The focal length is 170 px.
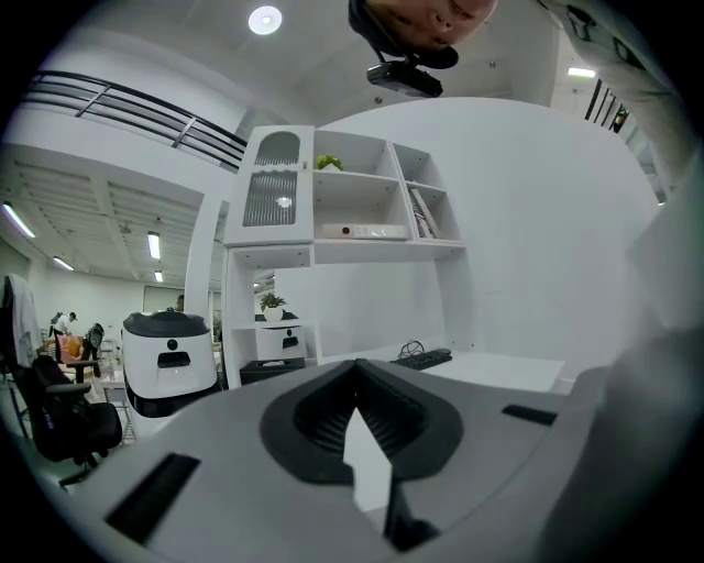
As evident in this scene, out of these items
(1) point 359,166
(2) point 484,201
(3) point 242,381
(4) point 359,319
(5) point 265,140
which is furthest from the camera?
(4) point 359,319

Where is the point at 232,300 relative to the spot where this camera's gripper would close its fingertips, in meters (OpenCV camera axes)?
(-0.376, 0.004, 0.326)

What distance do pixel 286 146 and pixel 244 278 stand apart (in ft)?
1.867

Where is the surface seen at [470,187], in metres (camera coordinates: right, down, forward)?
(0.604, -0.490, 0.679)

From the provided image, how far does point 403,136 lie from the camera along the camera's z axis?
38.58 inches

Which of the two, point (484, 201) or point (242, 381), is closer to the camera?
point (242, 381)

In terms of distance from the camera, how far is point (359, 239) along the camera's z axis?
0.549 metres

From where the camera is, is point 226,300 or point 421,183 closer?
point 226,300

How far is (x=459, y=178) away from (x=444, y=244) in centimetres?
44.9

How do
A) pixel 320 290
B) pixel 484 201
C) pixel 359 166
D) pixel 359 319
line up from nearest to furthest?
1. pixel 484 201
2. pixel 359 166
3. pixel 359 319
4. pixel 320 290

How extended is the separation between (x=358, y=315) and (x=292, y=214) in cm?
86.5

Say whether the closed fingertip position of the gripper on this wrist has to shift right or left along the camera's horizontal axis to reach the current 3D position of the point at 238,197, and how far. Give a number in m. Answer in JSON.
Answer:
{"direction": "left", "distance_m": 0.407}

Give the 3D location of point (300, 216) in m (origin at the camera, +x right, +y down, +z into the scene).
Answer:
(-0.172, -0.216, 0.505)

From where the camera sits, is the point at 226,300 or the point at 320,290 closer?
the point at 226,300

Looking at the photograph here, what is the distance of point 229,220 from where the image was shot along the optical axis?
0.446 m

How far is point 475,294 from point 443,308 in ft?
0.710

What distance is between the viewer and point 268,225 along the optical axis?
472mm

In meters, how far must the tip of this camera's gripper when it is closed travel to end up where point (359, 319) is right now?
1.096

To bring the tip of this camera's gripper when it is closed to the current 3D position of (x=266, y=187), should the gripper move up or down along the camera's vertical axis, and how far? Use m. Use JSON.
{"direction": "up", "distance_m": 0.390}

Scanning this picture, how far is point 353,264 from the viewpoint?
49.76 inches

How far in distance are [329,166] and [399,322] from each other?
0.949 meters

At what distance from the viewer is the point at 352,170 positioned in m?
0.879

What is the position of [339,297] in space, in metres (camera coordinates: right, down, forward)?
(-0.112, 0.124, 1.300)

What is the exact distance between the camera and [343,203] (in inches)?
30.62

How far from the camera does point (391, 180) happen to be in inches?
25.52

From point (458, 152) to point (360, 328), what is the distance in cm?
131.4

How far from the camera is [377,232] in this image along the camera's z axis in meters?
0.561
